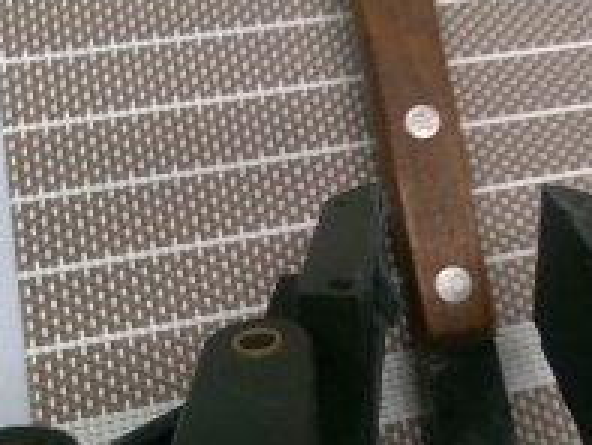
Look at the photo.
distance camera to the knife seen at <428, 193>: 9.8 cm.
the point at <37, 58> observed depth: 12.7 cm.
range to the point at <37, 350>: 11.3 cm.
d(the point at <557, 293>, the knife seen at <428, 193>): 2.5 cm.
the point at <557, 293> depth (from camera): 8.4 cm.
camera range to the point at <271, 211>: 11.7 cm.
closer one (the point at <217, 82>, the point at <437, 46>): The point at <437, 46>.
